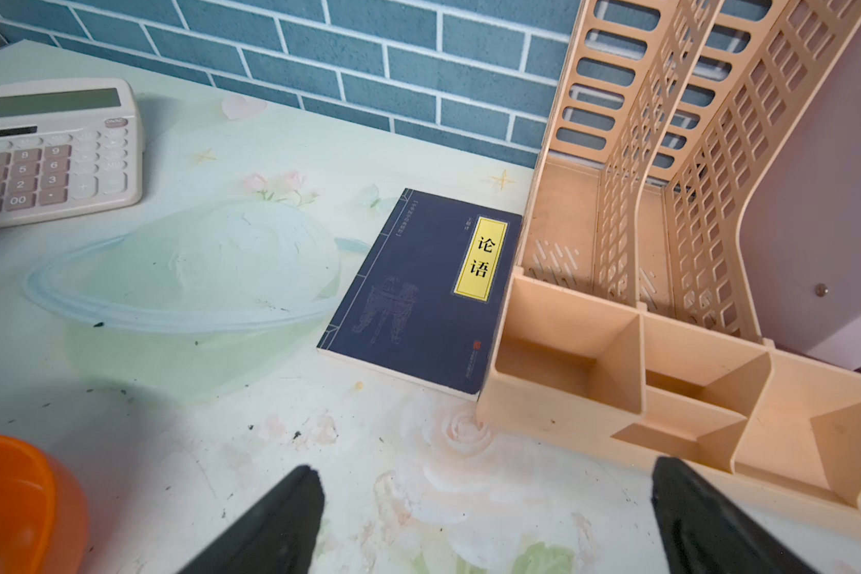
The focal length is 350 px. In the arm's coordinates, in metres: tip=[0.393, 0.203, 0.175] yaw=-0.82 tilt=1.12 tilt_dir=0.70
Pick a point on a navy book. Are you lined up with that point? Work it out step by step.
Navy book: at (417, 316)
Spot straight below the gripper: (453, 526)
Offset right in the image ~ -0.038 m
Offset up in the image ~ 0.138 m
Image right, in the arm's axes = (cos(yaw), sin(yaw)) = (cos(-0.82), sin(-0.82)) = (0.682, -0.731)
Image up, in the arm's axes = (-sin(yaw), cos(yaw)) = (0.731, 0.682)
Move = offset right * image right + offset up * image up = -0.038 * (0.682, -0.731) + 0.138 * (0.731, 0.682) = (0.075, 0.122) m
New position = tip + move = (0.393, 0.203) + (0.075, 0.122) = (0.468, 0.325) m
Distance to move = sqrt(0.075**2 + 0.122**2) = 0.143 m
Lined up (within 0.02 m)? 0.143 >= 0.02, so no
